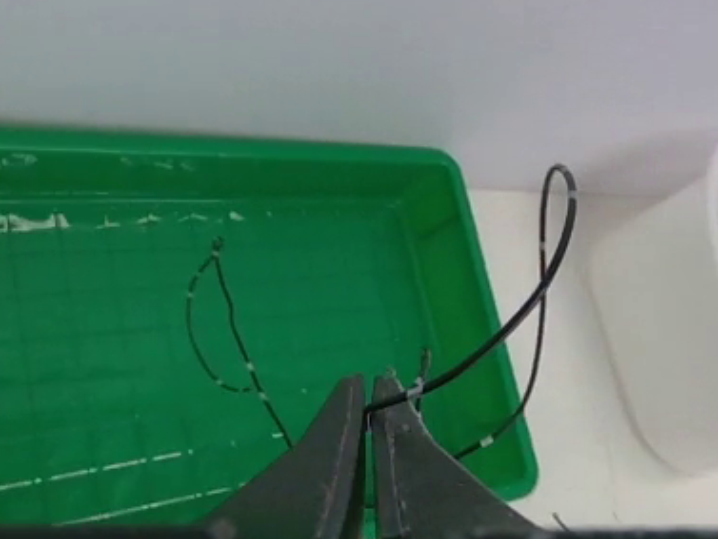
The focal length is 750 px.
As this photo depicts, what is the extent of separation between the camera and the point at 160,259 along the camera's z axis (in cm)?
47.4

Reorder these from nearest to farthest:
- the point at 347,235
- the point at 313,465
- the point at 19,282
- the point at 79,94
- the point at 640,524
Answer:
the point at 313,465 < the point at 79,94 < the point at 19,282 < the point at 347,235 < the point at 640,524

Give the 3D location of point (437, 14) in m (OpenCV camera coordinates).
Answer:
(0.040, -0.130, 0.388)

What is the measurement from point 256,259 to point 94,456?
0.541 ft

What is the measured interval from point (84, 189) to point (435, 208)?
24.1 centimetres

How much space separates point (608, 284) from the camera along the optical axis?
0.649m

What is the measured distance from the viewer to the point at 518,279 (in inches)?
24.82

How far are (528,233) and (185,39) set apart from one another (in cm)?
38.0

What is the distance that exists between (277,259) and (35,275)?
0.155 metres

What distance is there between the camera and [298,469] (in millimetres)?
94

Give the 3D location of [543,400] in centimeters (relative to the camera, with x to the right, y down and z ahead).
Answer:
(14.9, 10.6, 59.7)

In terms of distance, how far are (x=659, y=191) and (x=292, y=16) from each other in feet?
1.656

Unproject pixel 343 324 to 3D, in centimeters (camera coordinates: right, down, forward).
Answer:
(-1.1, 3.9, 52.5)

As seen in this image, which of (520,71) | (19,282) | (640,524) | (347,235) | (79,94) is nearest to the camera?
(79,94)

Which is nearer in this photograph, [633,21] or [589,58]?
[633,21]

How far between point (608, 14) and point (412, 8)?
12.0cm

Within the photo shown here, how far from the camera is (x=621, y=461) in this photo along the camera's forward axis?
618mm

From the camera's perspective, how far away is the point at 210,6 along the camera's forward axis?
347 millimetres

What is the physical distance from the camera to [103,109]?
0.410m

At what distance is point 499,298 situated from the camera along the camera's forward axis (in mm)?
614

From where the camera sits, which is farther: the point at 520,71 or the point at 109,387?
the point at 520,71

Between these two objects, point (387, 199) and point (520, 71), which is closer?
point (520, 71)

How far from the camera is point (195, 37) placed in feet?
1.201
